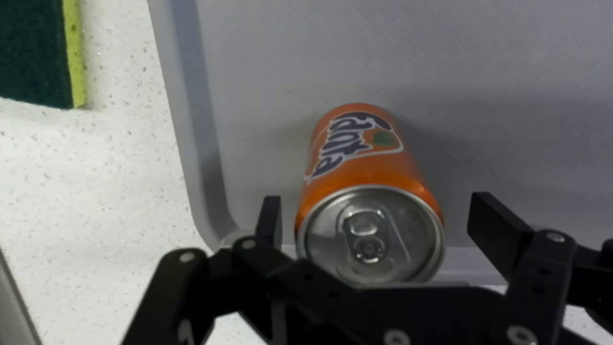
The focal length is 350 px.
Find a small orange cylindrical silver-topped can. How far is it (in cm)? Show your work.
Location: (368, 177)
Edges: (300, 195), (431, 193)
Apparent span = √((431 − 300)² + (195 − 193)²) = 131 px
Real span ≈ 5.0 cm
Depth = focal length × real span ÷ apparent span = 350 × 5.0 ÷ 131 = 13.4 cm
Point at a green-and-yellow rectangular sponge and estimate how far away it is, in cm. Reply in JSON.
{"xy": [35, 52], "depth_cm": 19.4}
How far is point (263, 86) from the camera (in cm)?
20.9
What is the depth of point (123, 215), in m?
0.259
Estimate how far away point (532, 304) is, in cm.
7.7
